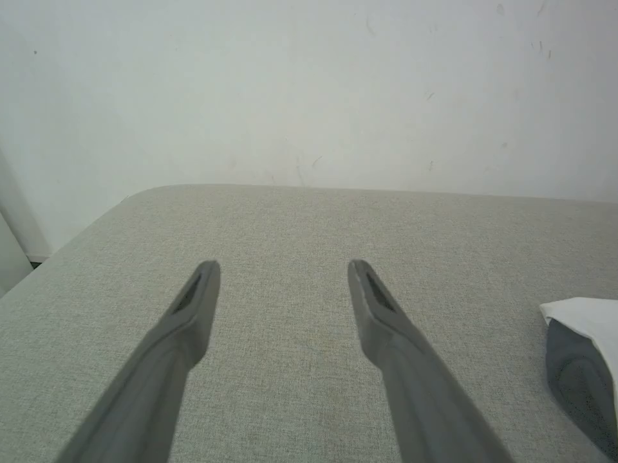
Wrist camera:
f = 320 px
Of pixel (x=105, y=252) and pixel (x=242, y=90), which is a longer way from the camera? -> pixel (x=242, y=90)
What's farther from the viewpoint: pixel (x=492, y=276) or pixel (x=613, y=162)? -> pixel (x=613, y=162)
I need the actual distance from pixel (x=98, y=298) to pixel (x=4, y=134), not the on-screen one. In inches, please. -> 28.2
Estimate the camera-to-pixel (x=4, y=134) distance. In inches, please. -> 26.9
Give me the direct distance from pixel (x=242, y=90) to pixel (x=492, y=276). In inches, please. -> 20.5
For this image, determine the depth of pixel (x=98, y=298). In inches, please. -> 11.3
